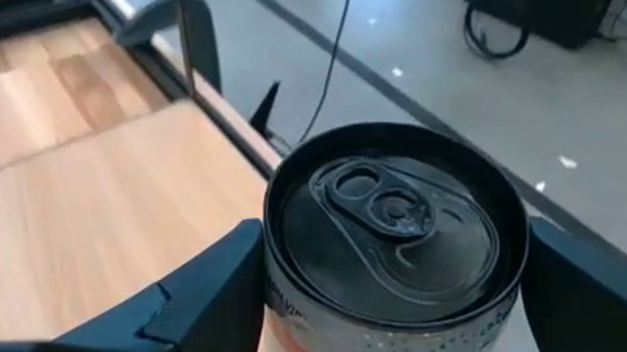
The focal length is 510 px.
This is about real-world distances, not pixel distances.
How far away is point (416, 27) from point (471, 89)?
0.486m

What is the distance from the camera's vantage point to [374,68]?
2.008m

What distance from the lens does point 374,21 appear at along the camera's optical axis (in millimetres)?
2272

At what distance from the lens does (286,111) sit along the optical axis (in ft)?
5.879

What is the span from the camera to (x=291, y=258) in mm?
97

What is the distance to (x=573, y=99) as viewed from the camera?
6.204 feet

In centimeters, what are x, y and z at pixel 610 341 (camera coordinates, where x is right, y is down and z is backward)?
(4.3, 2.4, -7.1)

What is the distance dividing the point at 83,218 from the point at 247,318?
10.13 inches

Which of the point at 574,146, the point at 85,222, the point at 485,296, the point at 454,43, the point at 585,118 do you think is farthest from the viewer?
the point at 454,43

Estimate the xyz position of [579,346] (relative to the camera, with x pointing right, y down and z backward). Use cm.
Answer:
(4.3, 2.7, -7.9)

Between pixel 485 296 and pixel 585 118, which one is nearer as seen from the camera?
pixel 485 296

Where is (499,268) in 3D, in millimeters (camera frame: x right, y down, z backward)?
(35, 17, -94)

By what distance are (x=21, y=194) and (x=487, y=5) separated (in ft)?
7.119

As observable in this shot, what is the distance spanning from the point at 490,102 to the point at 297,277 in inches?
75.82

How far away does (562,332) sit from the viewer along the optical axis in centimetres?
8.4

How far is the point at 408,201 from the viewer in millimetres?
106

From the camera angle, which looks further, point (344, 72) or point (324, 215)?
point (344, 72)

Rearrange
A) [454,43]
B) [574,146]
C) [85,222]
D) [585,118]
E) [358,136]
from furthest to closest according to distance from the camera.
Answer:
[454,43] > [585,118] > [574,146] > [85,222] > [358,136]

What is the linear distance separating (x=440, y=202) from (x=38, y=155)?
0.320 meters

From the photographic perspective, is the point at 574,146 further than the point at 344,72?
No

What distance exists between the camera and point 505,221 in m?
0.102

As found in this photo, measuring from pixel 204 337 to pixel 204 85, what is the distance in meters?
0.430

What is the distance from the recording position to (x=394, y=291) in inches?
3.57
